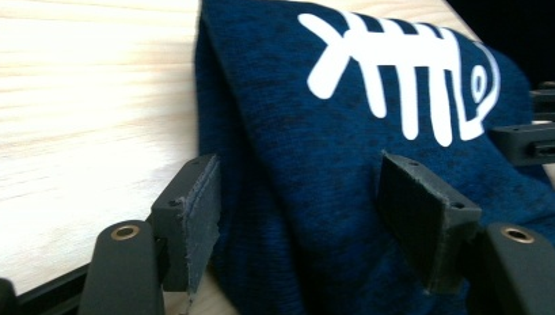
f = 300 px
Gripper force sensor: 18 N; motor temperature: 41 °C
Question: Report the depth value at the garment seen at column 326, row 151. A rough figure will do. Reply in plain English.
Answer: Estimated at 9 cm.

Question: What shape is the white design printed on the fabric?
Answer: It is shaped like a fish skeleton.

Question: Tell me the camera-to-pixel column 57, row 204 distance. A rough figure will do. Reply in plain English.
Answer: Its depth is about 9 cm.

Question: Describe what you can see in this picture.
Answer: Black gripper fingers are around a crumpled dark blue cloth with a white fishbone design, on a pale wooden surface.

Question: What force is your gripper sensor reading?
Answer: 18 N

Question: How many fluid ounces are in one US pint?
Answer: 16 fluid ounces

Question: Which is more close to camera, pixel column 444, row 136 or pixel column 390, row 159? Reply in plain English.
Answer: Pixel column 390, row 159, by the look of it.

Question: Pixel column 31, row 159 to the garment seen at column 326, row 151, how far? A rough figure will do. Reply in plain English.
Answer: Close to 10 cm.

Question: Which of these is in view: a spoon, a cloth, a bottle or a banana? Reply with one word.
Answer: Cloth

